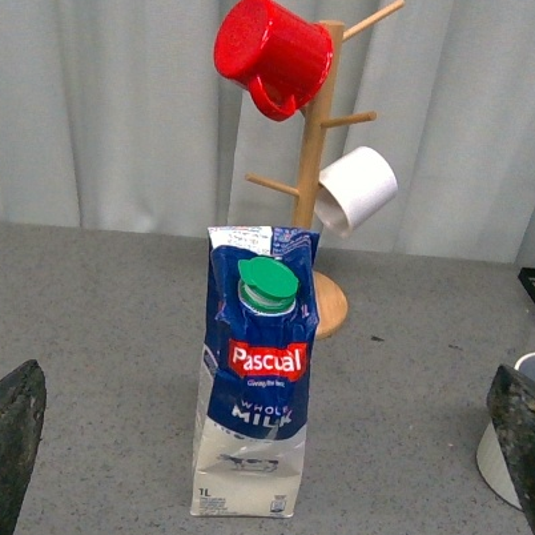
Prompt: What do the fingertips have to move, sideways, up/down and forward/back, to reach the red mug?
Response: 3.3 centimetres to the right, 1.9 centimetres up and 34.8 centimetres forward

Prompt: wrist cam says up or down from the gripper's centerline for the milk?
Response: down

